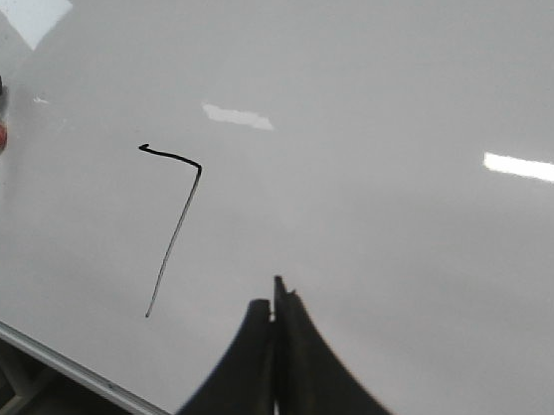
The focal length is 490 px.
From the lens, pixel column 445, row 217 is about 13.7 inches away.
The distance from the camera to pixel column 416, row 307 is 13.8 inches.
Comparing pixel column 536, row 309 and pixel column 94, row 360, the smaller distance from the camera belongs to pixel column 536, row 309.
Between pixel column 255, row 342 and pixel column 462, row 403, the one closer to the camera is pixel column 255, row 342.
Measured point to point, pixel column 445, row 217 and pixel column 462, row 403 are 4.9 inches apart.
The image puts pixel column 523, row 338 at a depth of 12.6 inches.
